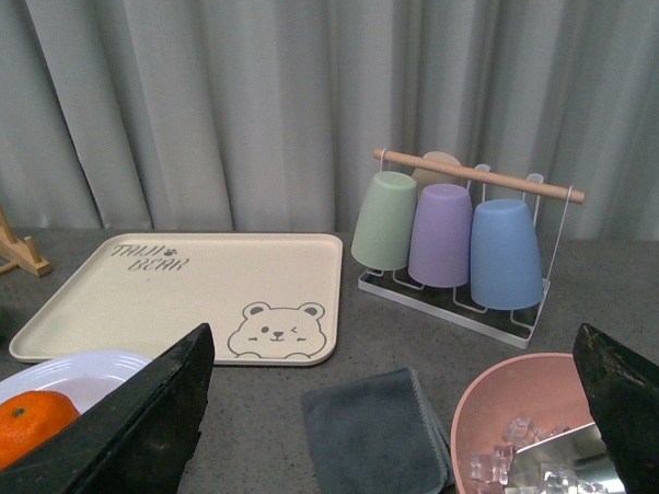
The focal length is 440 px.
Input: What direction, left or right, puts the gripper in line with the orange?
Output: left
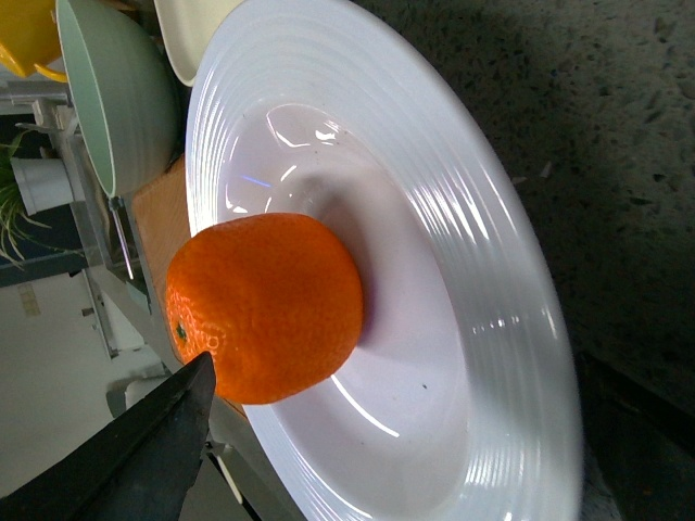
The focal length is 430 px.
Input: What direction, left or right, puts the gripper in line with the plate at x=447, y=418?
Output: right
